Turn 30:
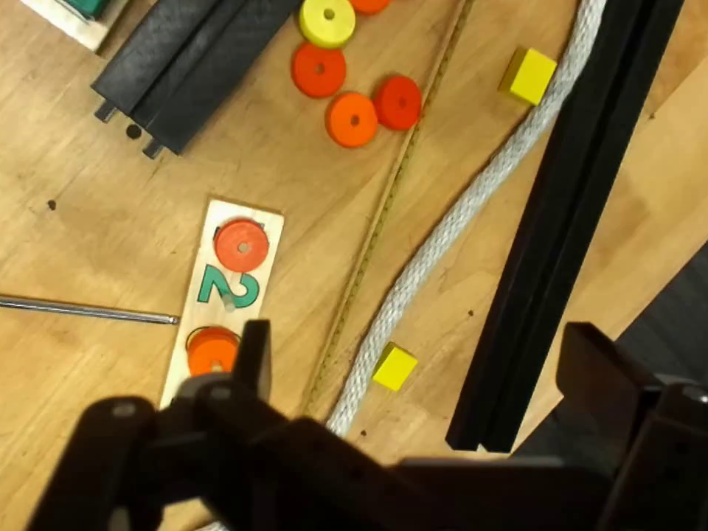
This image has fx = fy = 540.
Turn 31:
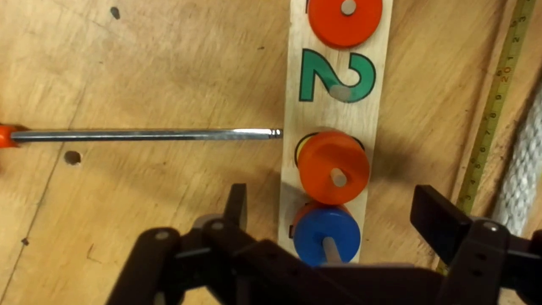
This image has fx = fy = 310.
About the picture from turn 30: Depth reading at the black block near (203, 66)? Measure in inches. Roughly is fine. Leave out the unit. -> 13
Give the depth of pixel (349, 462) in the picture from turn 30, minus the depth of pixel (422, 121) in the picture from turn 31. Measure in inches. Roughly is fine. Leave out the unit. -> -4
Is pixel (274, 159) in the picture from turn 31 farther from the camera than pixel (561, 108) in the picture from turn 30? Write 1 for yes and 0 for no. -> 0
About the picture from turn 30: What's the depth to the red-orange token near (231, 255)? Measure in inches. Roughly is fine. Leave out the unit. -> 14
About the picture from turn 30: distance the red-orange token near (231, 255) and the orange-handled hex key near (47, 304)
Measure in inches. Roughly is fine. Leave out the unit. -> 5
